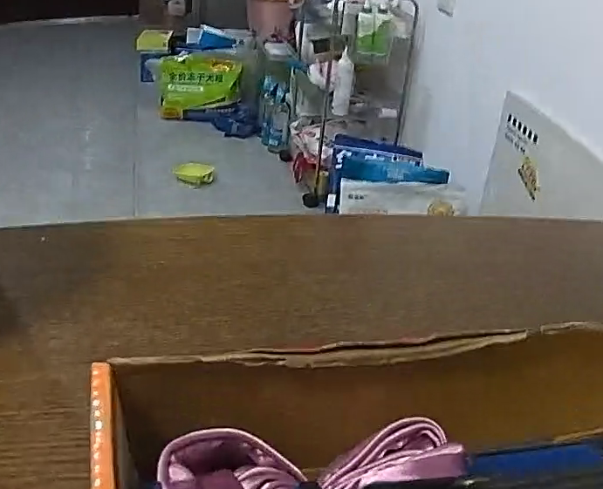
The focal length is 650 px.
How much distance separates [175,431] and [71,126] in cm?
248.6

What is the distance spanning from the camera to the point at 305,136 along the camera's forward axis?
2052mm

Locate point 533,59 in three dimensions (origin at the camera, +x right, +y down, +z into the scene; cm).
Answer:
(49.2, -40.0, 128.6)

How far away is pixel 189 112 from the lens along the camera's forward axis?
256.0 centimetres

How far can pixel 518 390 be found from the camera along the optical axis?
0.773 feet

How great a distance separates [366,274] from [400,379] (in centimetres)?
16.1

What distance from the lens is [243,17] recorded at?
270.4 cm

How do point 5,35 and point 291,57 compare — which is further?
point 5,35

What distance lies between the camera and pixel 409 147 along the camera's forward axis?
191.0cm

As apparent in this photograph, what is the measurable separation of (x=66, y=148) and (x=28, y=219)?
529mm

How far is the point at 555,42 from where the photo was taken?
1.204 meters

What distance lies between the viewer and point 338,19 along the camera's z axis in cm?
174.8

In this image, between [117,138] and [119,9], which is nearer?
[117,138]

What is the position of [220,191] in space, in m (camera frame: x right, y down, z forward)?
(-0.256, -0.172, 2.078)

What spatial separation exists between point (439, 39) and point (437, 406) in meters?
1.623

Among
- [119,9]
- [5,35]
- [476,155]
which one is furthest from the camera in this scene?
[119,9]

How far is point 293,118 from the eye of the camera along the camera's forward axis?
2.145 metres

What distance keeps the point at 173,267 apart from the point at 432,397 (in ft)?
0.602

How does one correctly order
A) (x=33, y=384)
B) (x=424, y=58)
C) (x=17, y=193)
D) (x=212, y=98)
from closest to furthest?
(x=33, y=384) → (x=424, y=58) → (x=17, y=193) → (x=212, y=98)

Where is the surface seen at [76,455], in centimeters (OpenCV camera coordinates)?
(-8.9, 8.3, 23.8)

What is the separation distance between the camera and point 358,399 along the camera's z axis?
0.213m

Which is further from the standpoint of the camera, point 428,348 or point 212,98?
point 212,98

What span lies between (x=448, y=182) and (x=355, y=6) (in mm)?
543
